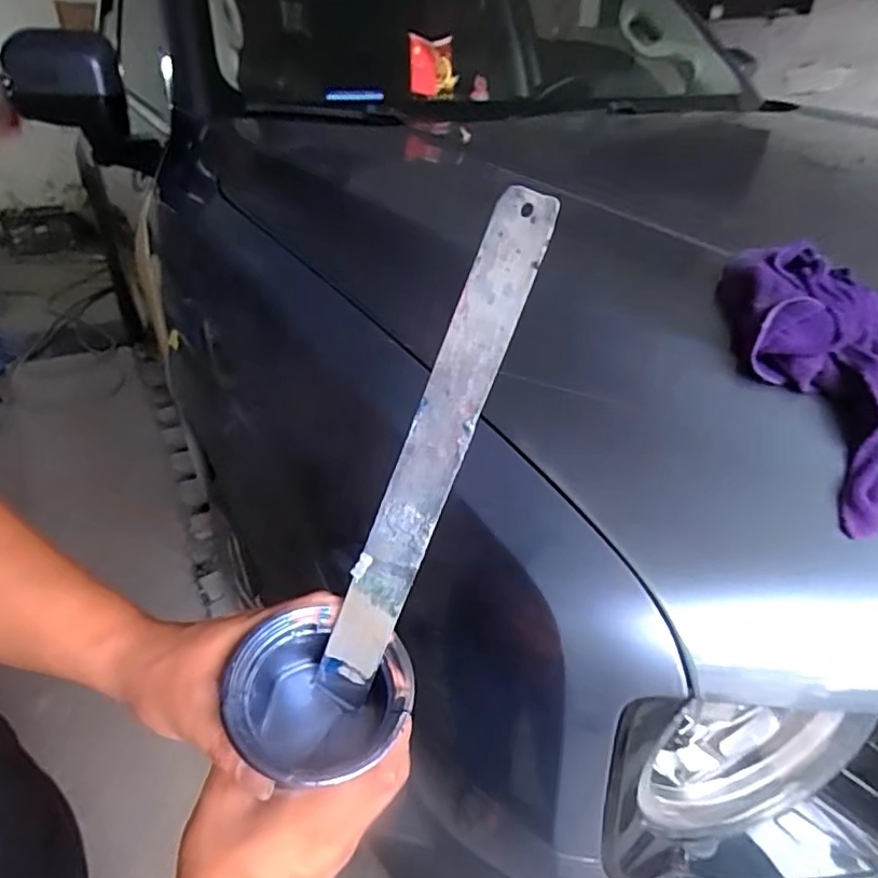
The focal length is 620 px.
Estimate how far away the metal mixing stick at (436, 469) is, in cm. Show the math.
Opposite edges: (536, 192), (334, 694)
Physical size ~ 28.5 cm
Size in pixels = sqrt((536 - 334)**2 + (694 - 192)**2) = 541 px
Depth = focal length * physical size / size in pixels = 620 * 28.5 / 541 = 32.7 cm
